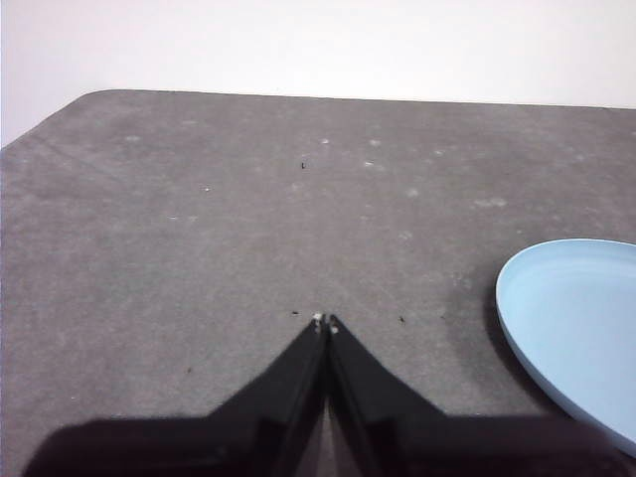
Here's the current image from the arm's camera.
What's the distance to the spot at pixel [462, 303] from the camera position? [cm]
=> 32.8
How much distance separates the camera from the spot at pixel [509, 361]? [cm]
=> 28.4
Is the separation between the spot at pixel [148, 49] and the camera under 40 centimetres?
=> no
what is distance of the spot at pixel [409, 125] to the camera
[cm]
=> 65.6
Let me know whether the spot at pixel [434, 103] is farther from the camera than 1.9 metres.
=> no
